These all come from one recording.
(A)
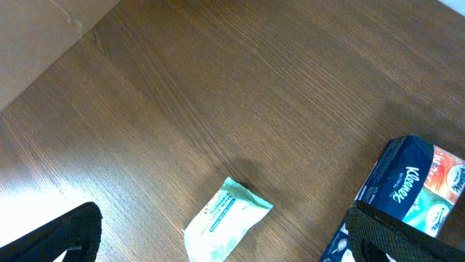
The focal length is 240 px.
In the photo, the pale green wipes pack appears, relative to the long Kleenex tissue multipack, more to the left.
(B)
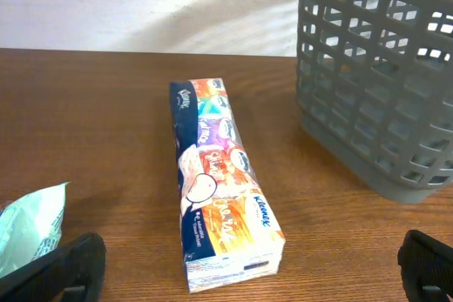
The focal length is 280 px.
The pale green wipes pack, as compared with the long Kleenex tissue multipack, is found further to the left in the image.
